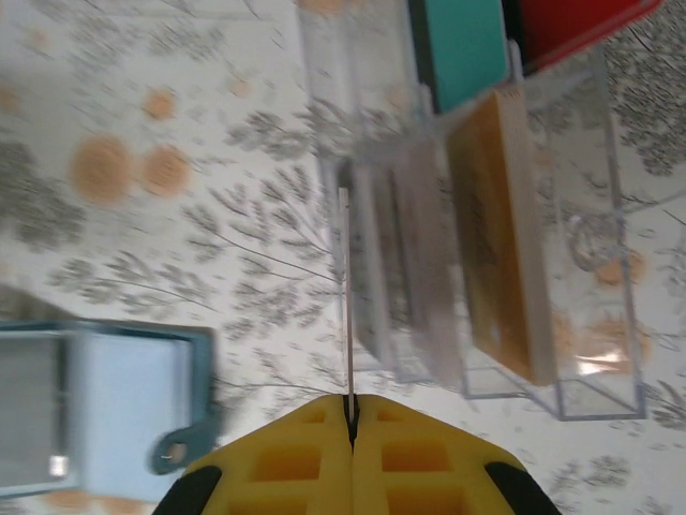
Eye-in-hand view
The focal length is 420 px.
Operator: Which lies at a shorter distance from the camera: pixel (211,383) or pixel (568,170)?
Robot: pixel (568,170)
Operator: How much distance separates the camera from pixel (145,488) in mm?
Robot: 239 mm
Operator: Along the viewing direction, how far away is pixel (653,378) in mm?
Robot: 205 mm
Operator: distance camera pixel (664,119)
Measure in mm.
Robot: 199 mm
